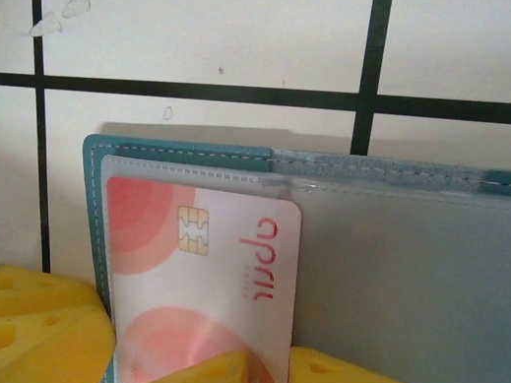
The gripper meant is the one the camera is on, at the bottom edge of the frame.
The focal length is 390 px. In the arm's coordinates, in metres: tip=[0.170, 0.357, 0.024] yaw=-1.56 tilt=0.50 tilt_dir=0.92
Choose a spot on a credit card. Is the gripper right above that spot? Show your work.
Credit card: pixel (203, 259)
Where the gripper would land: (269, 366)
Gap right in the image ≈ -0.017 m
Gap up in the image ≈ 0.026 m
Image right, in the arm's axes = (cos(yaw), sin(yaw)) = (cos(-1.56), sin(-1.56)) = (0.011, -1.000)
Image up, in the arm's axes = (-sin(yaw), cos(yaw)) = (1.000, 0.011)
Move = gap right × image right + gap up × image up = -0.017 × (0.011, -1.000) + 0.026 × (1.000, 0.011) = (0.026, 0.017) m
New position = tip + move = (0.170, 0.357) + (0.026, 0.017) = (0.196, 0.374) m
Length of the move = √(0.026² + 0.017²) = 0.031 m
Lined up (within 0.02 m)? 0.031 ≥ 0.02, so no
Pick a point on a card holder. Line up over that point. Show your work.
Card holder: pixel (435, 268)
Where the gripper would land: (269, 366)
Gap right in the image ≈ 0.035 m
Gap up in the image ≈ 0.027 m
Image right, in the arm's axes = (cos(yaw), sin(yaw)) = (cos(-1.56), sin(-1.56)) = (0.011, -1.000)
Image up, in the arm's axes = (-sin(yaw), cos(yaw)) = (1.000, 0.011)
Move = gap right × image right + gap up × image up = 0.035 × (0.011, -1.000) + 0.027 × (1.000, 0.011) = (0.027, -0.035) m
New position = tip + move = (0.170, 0.357) + (0.027, -0.035) = (0.197, 0.322) m
Length of the move = √(0.027² + (-0.035)²) = 0.044 m
Lined up to begin with (within 0.02 m)? 0.044 ≥ 0.02, so no
